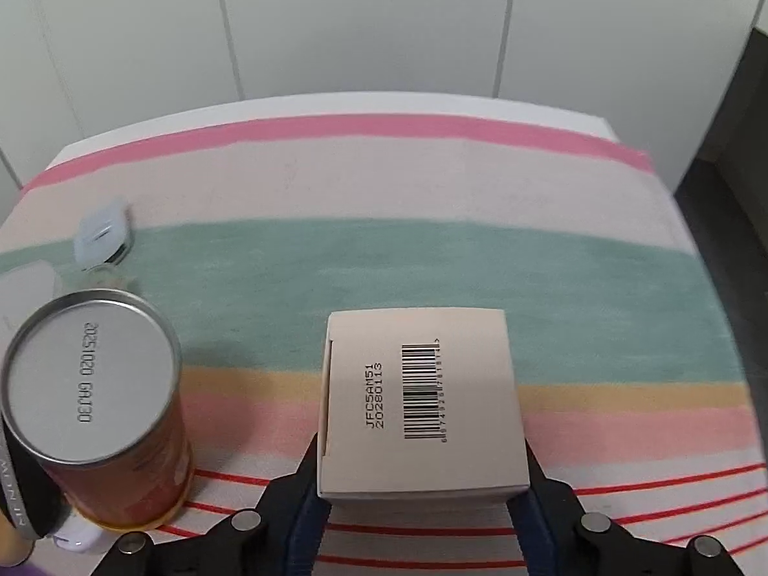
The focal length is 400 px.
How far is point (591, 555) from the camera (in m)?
0.07
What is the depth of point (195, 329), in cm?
15.3
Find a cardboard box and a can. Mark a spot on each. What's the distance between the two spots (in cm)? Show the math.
Cardboard box: pixel (419, 397), depth ~ 9.8 cm
Can: pixel (92, 368), depth ~ 7.3 cm
Gap in the image plane ~ 7.9 cm
Depth gap = 9.8 - 7.3 = 2.5 cm
Distance = sqrt(gap in the image plane**2 + depth gap**2) = sqrt(7.9**2 + 2.5**2) = 8.3 cm
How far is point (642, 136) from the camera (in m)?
0.59
